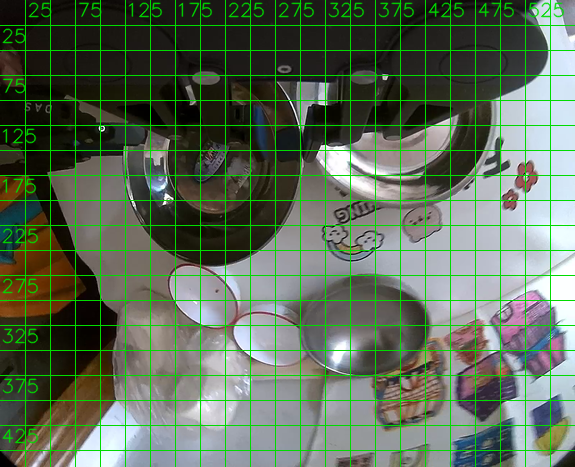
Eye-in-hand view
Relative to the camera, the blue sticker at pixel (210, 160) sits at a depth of 19cm.
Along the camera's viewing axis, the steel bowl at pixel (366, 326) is 26cm out.
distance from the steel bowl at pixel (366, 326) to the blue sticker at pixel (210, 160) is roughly 22cm
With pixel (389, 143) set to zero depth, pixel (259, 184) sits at -3cm.
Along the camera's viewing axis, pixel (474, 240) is 23cm out.
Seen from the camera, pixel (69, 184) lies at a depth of 35cm.
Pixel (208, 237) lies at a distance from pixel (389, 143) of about 17cm.
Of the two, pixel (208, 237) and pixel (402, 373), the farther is pixel (402, 373).
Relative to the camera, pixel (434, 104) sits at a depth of 7cm.
